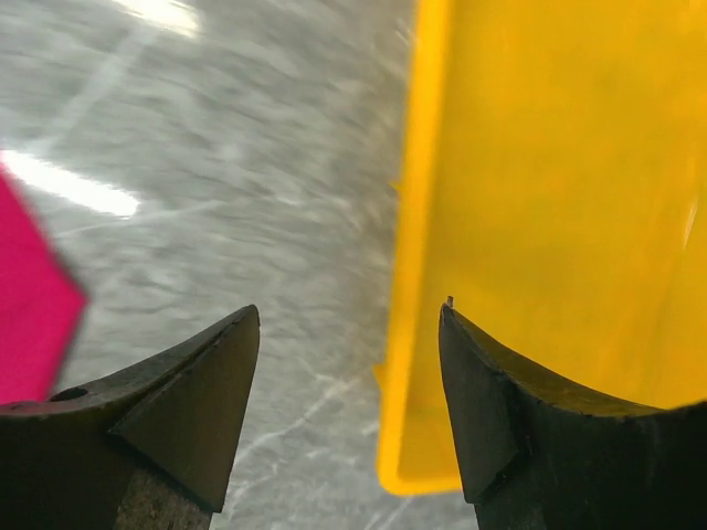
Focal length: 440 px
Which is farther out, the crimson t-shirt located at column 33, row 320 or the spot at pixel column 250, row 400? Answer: the spot at pixel column 250, row 400
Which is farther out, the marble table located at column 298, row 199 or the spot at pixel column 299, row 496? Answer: the spot at pixel column 299, row 496
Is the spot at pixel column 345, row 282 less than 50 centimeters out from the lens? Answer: yes
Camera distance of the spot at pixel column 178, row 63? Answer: about 22.6 centimeters
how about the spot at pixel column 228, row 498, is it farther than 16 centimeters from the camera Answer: yes
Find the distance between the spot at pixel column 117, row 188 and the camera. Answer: about 24.0 centimeters
